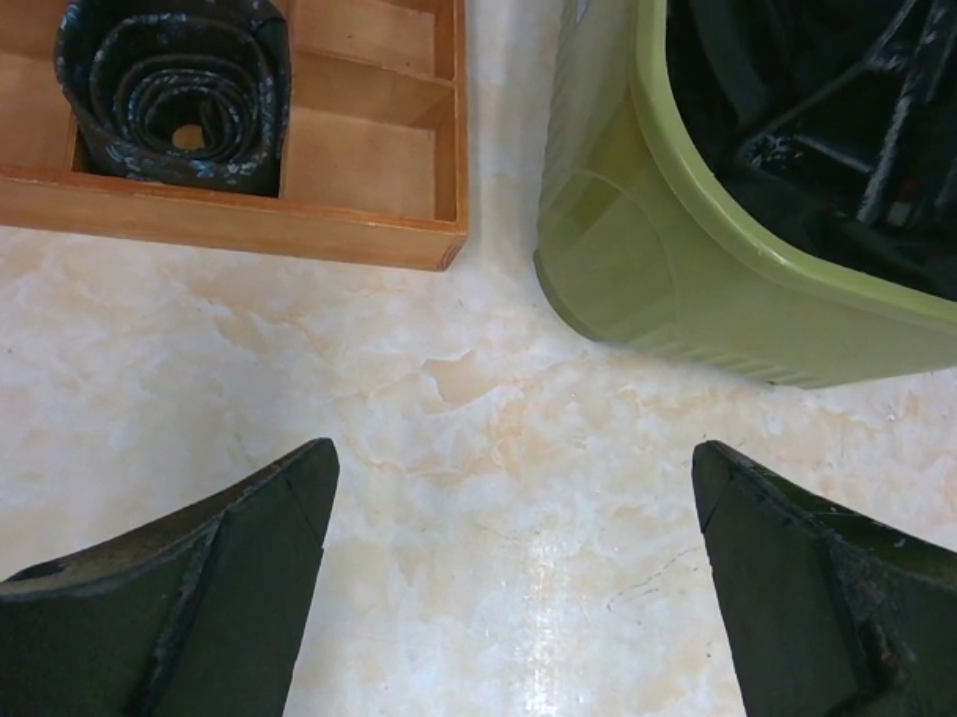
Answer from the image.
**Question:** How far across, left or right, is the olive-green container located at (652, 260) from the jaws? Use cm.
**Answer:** Right by 5.7cm.

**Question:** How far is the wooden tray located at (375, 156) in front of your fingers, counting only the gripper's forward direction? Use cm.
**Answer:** ~23.8cm.

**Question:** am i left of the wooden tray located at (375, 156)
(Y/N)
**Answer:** N.

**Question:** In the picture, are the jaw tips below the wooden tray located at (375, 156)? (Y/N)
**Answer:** Y.

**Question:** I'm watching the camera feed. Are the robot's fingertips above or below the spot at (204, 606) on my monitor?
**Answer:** Above.

